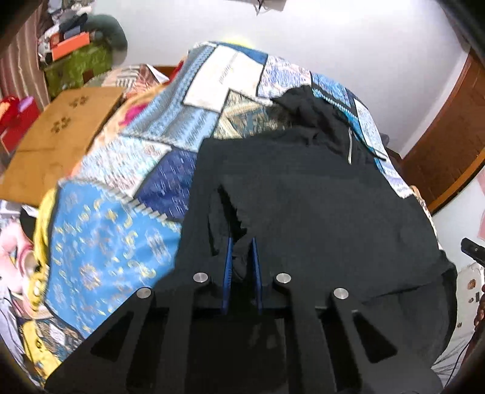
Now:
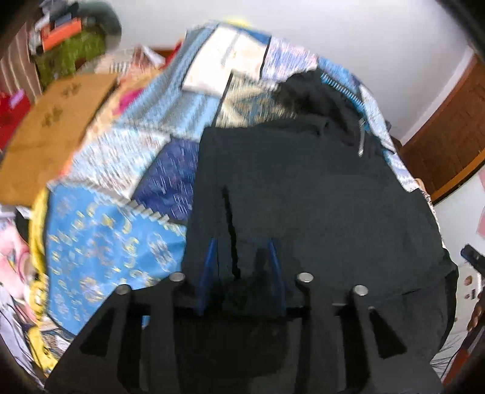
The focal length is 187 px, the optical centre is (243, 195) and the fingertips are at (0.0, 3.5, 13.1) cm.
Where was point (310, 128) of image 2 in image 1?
[300, 138]
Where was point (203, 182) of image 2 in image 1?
[199, 187]
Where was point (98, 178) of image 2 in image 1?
[105, 178]
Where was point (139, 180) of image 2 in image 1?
[141, 182]
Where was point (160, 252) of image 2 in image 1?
[156, 246]
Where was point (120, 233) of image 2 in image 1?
[121, 227]
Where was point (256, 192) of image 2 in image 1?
[249, 196]
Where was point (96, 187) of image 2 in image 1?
[103, 185]
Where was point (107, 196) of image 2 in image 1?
[112, 193]
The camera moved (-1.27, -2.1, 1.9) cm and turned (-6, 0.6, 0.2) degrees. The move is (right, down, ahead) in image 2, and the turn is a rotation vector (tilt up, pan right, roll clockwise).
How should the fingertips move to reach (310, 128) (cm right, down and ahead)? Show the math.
Match in image 1: (300, 138)
Lens distortion: too large to triangulate
Depth ≈ 26.6 cm
Right of the camera ≈ 10.7 cm
Down from the camera ≈ -10.5 cm
From the fingertips = (right, down, depth) − fingertips = (10.7, -10.5, 26.6) − (0.0, 3.5, 13.1) = (10.7, -14.0, 13.5) cm
Would the fingertips close on that exact spot? no
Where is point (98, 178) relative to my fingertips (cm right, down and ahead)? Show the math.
Match in image 1: (105, 178)
Lens distortion: large, but it has little effect on this depth
Corrected for the turn = (105, 178) rotated by (6, -0.6, -0.2) degrees = (100, 158)
Disparity in y = 158 − 178 = -20 px
Pixels from centre = 158 − 195 = -37 px
Depth = (focal length × move down − pixels from centre × move ahead) / disparity = (187 × (-2.1) − (-37) × 1.9) / (-20) = (-392.7 − (-70.3)) / (-20) = -322.4 / (-20) = 16.1 cm
Right of the camera ≈ -16.1 cm
Down from the camera ≈ -1.8 cm
From the fingertips = (right, down, depth) − fingertips = (-16.1, -1.8, 16.1) − (0.0, 3.5, 13.1) = (-16.1, -5.3, 3.0) cm
Would the fingertips close on that exact spot? no
